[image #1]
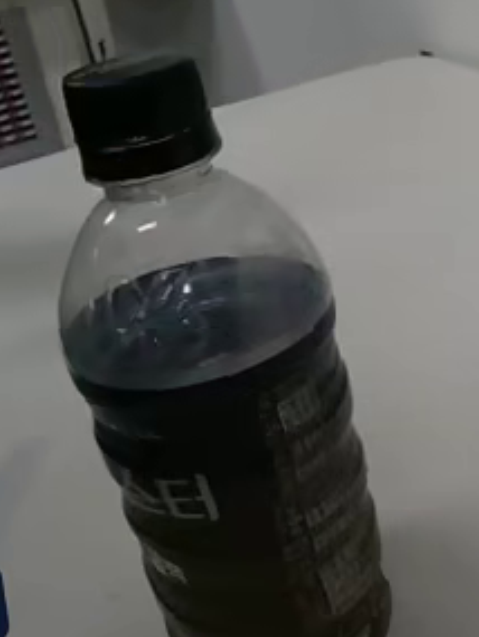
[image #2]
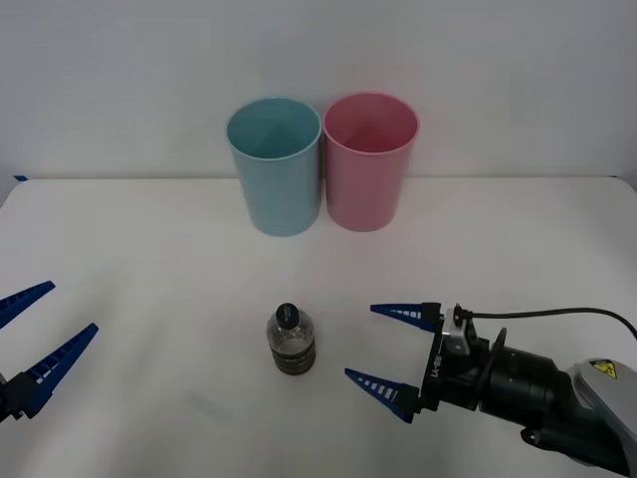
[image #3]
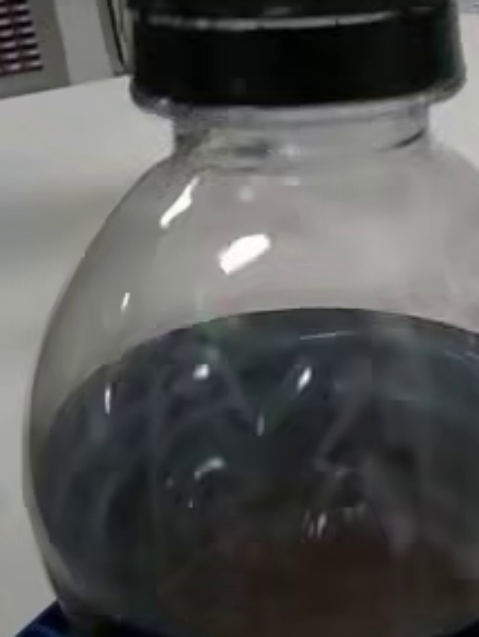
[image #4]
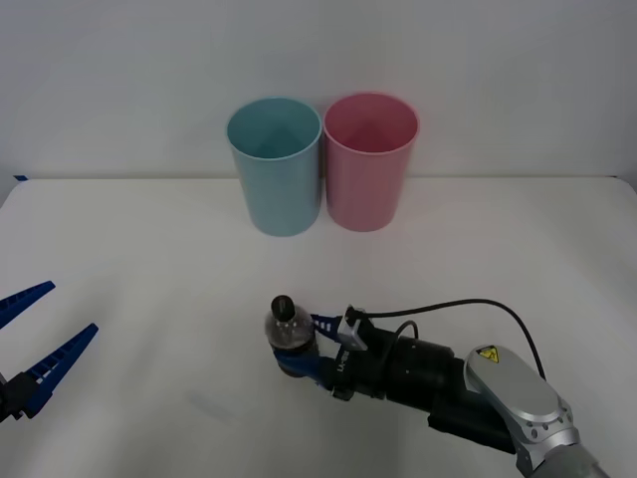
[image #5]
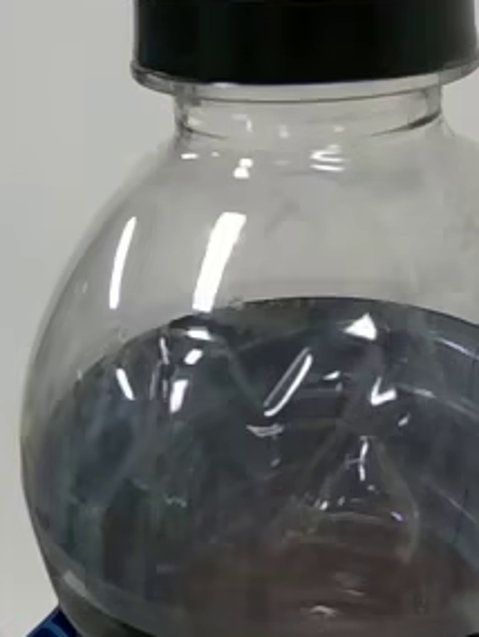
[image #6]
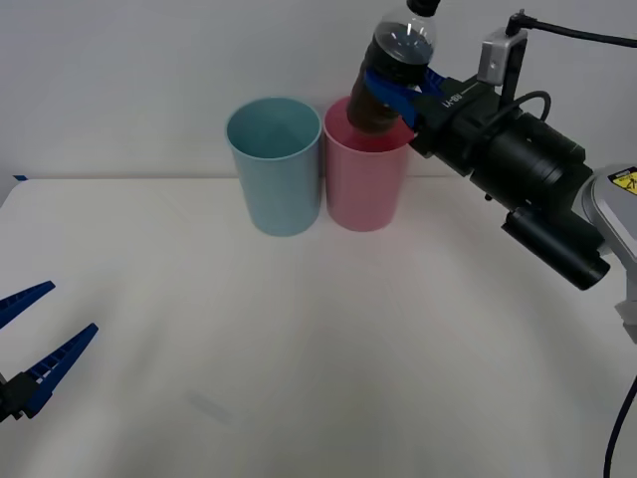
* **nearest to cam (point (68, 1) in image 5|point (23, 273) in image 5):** Point (68, 1) in image 5.
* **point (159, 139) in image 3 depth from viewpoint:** 0.591 meters.
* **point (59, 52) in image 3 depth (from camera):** 1.533 meters.
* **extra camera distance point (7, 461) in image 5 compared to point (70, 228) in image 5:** 0.184 meters.
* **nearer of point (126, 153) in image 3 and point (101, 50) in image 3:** Point (126, 153) in image 3.
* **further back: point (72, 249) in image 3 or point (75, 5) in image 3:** Point (75, 5) in image 3.
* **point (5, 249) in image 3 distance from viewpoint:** 0.470 meters.
